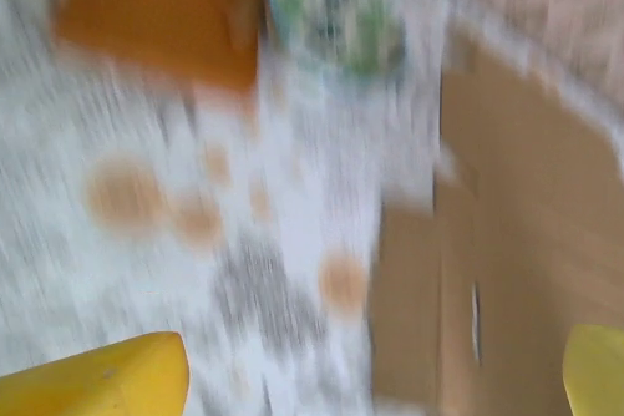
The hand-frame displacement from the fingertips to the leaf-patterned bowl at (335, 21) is 29 mm left, 11 mm up and 346 mm forward.
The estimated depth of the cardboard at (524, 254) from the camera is 473 mm.
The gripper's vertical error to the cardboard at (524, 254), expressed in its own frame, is 205 mm down.
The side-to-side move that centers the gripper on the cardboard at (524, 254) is 151 mm right.
